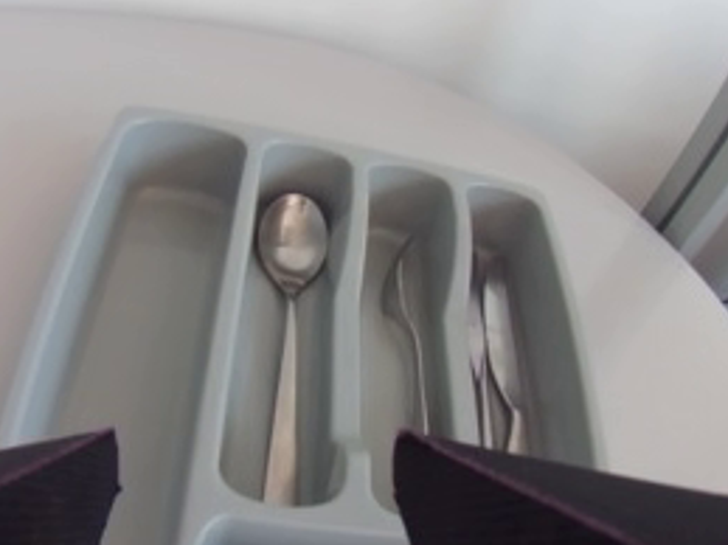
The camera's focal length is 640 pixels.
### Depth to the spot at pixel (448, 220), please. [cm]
39.4 cm

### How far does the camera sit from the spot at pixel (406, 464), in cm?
11.3 cm

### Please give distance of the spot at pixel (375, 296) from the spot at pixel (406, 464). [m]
0.280 m

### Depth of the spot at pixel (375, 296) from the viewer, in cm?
39.2 cm

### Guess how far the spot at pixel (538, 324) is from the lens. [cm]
38.6 cm

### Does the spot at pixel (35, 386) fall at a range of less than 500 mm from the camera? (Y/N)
Y

